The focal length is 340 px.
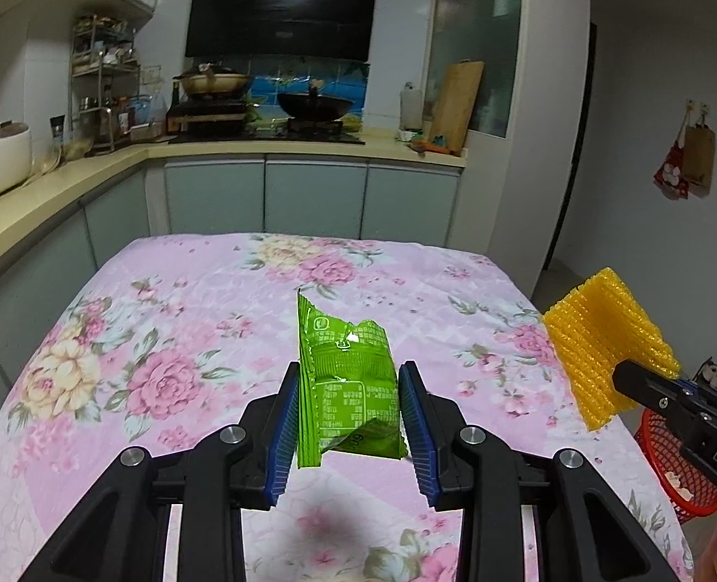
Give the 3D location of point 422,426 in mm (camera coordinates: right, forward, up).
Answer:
(17, 80, -35)

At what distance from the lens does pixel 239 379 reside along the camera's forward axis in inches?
11.24

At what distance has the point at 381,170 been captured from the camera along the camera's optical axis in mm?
1154

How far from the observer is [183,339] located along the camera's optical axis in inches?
12.26

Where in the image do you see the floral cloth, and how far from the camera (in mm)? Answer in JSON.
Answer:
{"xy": [175, 321], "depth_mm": 331}

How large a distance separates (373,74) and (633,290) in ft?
6.670

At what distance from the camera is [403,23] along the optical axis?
128.8 centimetres

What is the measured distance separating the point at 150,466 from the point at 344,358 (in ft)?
0.222

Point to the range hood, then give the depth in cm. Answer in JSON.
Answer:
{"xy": [281, 11], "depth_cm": 107.1}

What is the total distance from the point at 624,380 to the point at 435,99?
1.606 metres

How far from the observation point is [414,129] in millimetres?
1518

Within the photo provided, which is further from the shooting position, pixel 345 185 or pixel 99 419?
pixel 345 185

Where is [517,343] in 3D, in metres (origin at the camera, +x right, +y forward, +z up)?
(0.190, 0.367, -0.063)

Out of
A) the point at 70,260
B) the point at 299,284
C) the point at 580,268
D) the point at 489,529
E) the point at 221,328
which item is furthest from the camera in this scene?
the point at 580,268

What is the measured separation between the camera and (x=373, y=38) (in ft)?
4.306

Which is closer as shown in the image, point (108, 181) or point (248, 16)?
point (108, 181)

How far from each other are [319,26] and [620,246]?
7.173ft

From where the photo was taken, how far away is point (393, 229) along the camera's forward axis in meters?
1.292

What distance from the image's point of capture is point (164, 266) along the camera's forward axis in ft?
1.352
